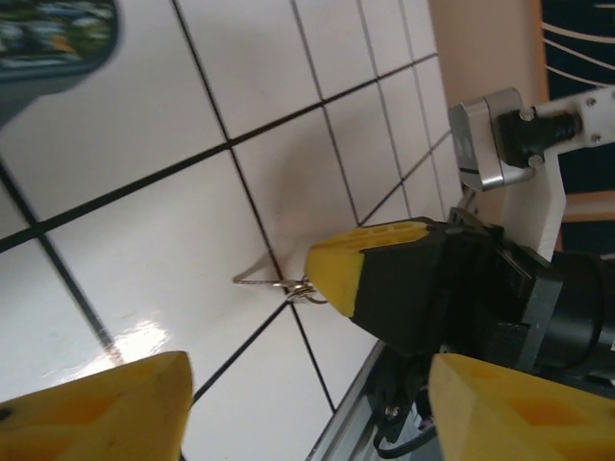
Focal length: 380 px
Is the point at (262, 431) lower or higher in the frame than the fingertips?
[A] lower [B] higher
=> A
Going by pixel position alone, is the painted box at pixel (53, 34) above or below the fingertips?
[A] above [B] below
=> A
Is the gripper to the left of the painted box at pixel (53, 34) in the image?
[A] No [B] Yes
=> A
